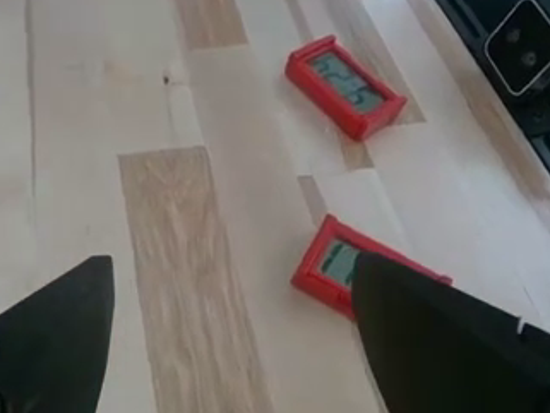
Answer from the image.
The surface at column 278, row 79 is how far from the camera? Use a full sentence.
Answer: The depth of the surface at column 278, row 79 is 33.1 centimetres.
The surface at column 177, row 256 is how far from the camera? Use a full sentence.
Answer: The depth of the surface at column 177, row 256 is 25.7 centimetres.
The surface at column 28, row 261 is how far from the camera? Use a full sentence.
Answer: The depth of the surface at column 28, row 261 is 24.0 centimetres.
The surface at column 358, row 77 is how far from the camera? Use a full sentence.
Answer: The depth of the surface at column 358, row 77 is 32.7 centimetres.
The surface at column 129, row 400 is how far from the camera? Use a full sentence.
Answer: The depth of the surface at column 129, row 400 is 22.0 centimetres.
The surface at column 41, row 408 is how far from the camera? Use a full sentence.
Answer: The depth of the surface at column 41, row 408 is 6.5 centimetres.
